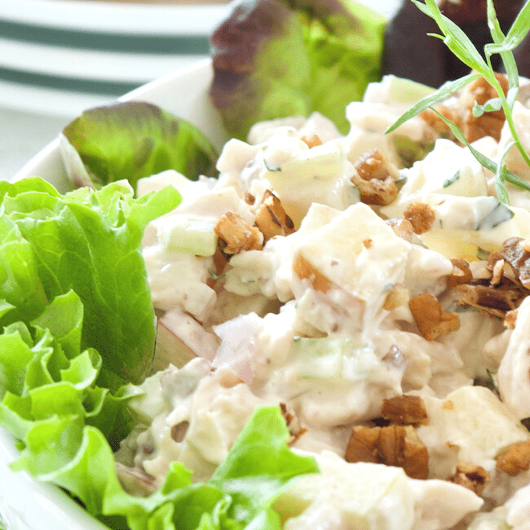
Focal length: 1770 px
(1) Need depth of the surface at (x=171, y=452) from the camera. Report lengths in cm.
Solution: 36.0 cm
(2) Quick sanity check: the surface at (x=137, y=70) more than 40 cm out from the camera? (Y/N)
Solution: Y
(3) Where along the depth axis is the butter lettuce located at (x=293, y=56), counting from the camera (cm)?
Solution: 48.5 cm
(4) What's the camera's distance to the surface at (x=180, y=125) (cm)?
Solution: 46.6 cm
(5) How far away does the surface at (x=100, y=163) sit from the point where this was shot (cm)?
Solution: 44.2 cm
